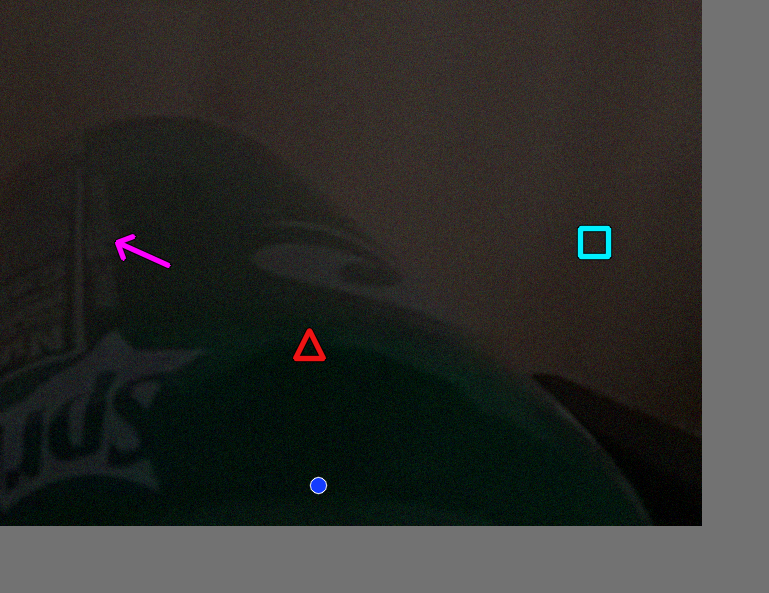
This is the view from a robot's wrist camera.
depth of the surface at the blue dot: 6.1 cm
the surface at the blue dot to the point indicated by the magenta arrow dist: 3.8 cm
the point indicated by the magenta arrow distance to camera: 9.1 cm
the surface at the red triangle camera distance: 6.8 cm
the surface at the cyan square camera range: 23.1 cm
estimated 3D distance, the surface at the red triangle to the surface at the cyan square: 17.2 cm
